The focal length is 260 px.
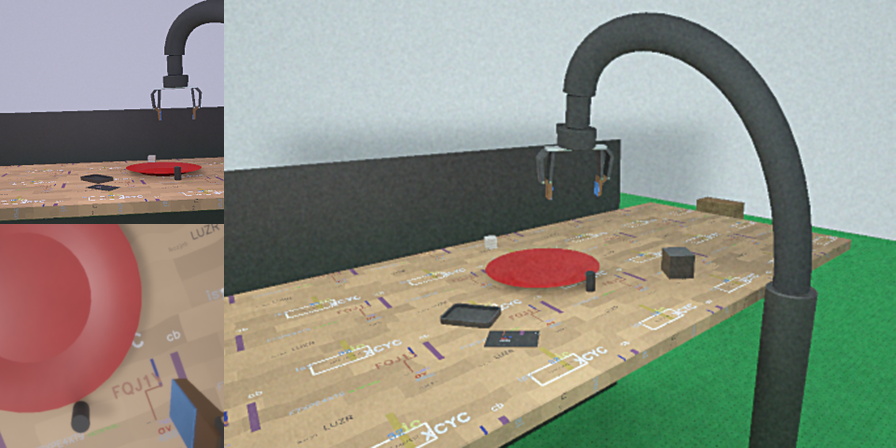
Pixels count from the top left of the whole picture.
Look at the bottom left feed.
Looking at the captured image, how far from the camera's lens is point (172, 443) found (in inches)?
13.25

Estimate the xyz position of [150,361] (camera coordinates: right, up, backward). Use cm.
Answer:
(4.5, -3.1, -32.0)

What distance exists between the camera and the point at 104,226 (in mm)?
279

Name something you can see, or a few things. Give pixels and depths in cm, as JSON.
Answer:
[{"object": "cylinder", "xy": [81, 417], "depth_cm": 28.0}, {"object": "plate", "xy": [24, 293], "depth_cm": 29.1}]

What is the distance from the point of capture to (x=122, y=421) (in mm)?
327

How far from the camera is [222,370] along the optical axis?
330 millimetres

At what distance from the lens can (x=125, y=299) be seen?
293mm

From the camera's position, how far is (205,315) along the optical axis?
12.57 inches

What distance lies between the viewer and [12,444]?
12.50 inches

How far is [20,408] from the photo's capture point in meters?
0.29
